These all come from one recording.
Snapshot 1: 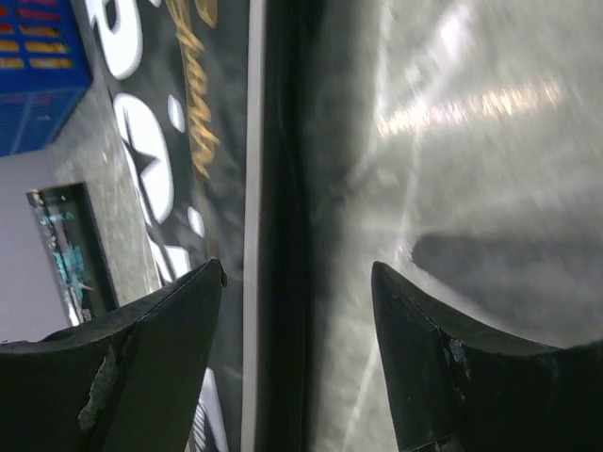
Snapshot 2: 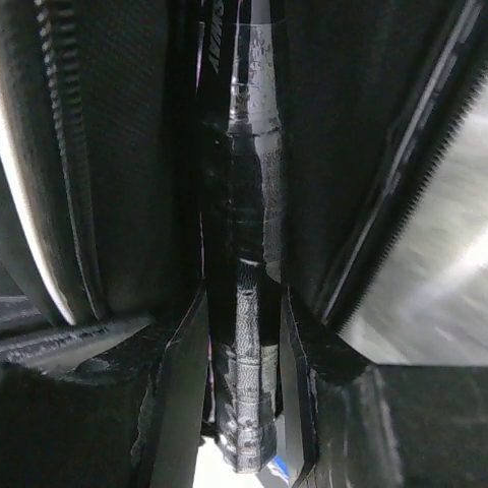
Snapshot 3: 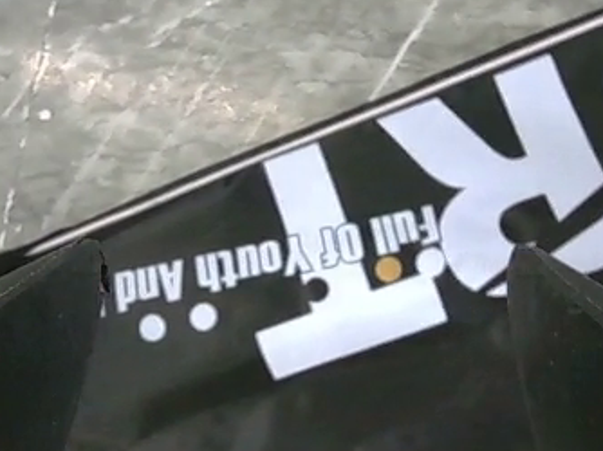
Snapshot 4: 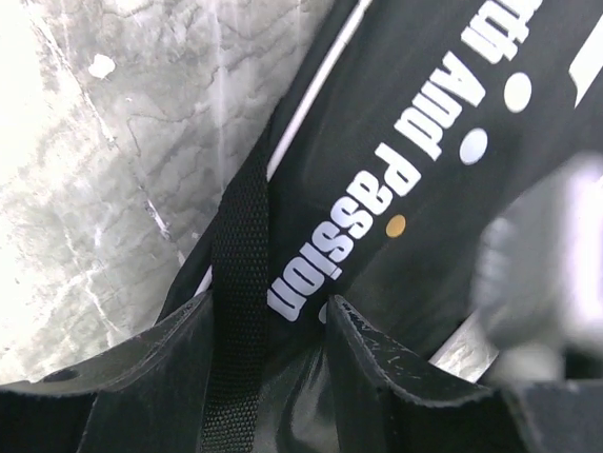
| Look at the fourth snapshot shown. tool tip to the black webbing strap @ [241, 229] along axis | 14 millimetres |
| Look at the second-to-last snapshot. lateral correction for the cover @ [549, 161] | Right |
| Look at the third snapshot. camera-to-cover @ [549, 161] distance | 320 millimetres |
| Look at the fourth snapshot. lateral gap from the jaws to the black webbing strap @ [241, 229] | 10 millimetres to the left |
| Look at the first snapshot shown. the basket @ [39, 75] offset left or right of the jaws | 254 millimetres to the left |
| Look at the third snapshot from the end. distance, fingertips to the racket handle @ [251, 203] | 44 millimetres |
